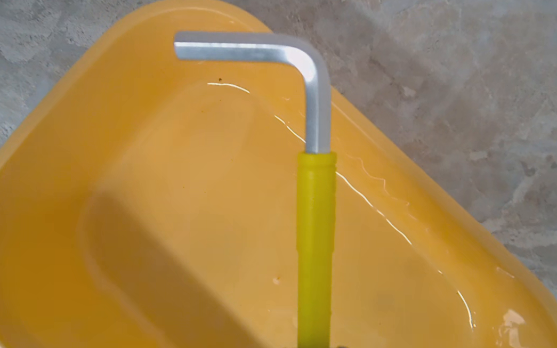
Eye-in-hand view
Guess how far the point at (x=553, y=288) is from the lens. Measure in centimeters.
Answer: 20
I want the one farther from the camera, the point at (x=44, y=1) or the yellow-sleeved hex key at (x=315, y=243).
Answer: point at (x=44, y=1)
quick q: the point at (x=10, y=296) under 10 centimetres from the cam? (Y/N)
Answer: N.
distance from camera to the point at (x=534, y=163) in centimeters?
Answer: 20
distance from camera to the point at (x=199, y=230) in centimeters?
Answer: 22
